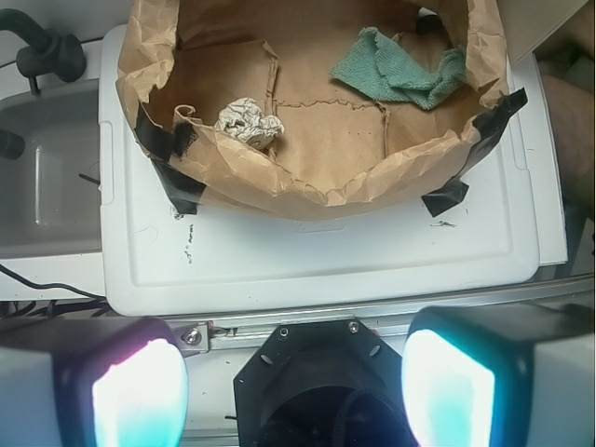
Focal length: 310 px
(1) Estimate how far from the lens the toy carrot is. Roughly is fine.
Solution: Not in frame.
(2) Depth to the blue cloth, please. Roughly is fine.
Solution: 27 centimetres.
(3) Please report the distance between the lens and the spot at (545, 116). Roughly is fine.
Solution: 28 centimetres.
